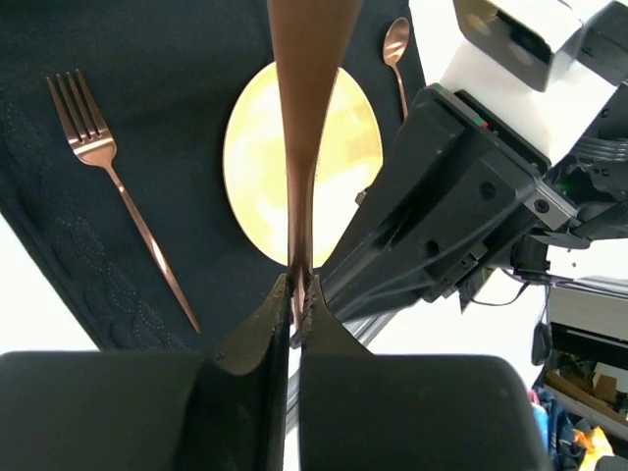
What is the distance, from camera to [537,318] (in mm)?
982

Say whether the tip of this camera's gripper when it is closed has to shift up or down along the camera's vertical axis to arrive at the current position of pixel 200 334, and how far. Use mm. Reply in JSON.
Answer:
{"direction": "down", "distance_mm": 66}

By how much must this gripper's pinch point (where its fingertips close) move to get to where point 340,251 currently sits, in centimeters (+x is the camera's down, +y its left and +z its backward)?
(-1.1, -1.8, -3.2)

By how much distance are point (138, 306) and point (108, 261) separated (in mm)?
43

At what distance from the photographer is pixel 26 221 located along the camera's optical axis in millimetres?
242

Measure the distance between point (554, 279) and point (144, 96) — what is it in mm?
588

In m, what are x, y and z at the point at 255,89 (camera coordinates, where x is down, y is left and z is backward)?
(-0.126, 0.049, -0.325)

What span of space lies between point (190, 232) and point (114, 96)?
0.11 meters

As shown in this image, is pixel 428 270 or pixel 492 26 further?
pixel 428 270

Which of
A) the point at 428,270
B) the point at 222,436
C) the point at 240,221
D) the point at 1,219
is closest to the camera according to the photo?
the point at 222,436

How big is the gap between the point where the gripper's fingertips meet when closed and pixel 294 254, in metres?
0.03

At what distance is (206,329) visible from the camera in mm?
340

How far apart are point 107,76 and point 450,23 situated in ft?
1.56

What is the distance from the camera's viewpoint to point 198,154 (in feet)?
1.03

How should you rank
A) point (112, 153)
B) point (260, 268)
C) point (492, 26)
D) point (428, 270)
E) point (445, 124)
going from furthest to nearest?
1. point (260, 268)
2. point (112, 153)
3. point (428, 270)
4. point (445, 124)
5. point (492, 26)

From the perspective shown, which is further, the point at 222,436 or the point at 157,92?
the point at 157,92

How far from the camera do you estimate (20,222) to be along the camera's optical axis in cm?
24.0

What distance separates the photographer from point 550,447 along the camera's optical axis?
4.285 feet

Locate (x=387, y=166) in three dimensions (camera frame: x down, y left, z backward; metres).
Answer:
(-0.032, -0.032, -0.171)

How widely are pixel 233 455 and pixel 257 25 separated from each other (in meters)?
0.36

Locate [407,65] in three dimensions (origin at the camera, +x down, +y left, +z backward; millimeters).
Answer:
(-218, -118, -481)

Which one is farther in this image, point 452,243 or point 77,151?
point 77,151

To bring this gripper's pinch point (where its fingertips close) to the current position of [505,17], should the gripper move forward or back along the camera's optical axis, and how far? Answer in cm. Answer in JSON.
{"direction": "back", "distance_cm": 3.1}

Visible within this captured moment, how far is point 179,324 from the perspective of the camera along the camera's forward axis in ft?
1.06

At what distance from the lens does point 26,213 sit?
24.1 cm

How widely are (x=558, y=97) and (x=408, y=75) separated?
37.6 centimetres

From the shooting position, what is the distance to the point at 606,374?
3.86 metres
